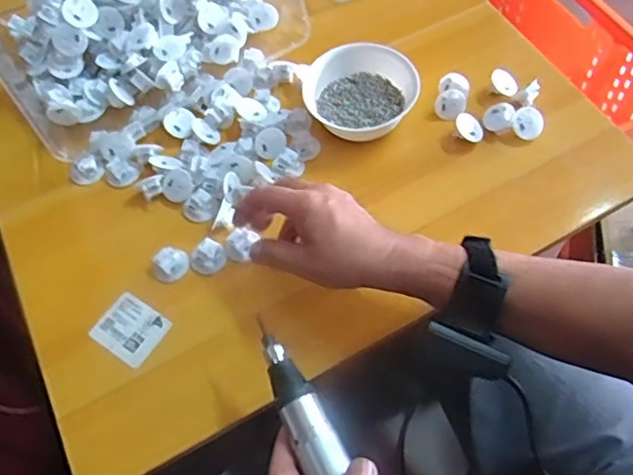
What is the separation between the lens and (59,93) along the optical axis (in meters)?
0.632

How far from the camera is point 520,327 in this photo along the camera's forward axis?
0.452 metres

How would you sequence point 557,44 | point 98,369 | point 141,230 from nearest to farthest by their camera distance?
point 98,369 < point 141,230 < point 557,44

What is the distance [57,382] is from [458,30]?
55.0 cm

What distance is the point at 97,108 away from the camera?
63.6cm

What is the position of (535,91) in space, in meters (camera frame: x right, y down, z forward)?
(0.226, -0.150, 0.609)

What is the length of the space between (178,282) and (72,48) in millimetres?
272

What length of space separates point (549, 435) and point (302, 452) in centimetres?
26.5

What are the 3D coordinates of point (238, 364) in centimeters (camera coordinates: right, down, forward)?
(-6.7, 10.9, 53.2)

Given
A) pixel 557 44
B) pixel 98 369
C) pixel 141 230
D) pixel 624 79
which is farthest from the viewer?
pixel 557 44

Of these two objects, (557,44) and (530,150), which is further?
(557,44)

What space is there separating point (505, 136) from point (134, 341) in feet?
1.332

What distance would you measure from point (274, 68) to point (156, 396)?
356 millimetres

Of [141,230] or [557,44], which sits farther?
[557,44]

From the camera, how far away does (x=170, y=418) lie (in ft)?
1.687

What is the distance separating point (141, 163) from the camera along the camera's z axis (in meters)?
0.626

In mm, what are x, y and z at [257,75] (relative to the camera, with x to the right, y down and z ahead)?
(-65, -178, 661)

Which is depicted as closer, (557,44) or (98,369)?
(98,369)

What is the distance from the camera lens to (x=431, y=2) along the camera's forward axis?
74.9 cm

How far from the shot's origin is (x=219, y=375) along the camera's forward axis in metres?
0.530

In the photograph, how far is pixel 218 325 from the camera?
0.548 metres

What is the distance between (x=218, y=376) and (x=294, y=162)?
0.711 ft

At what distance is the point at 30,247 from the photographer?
1.947ft
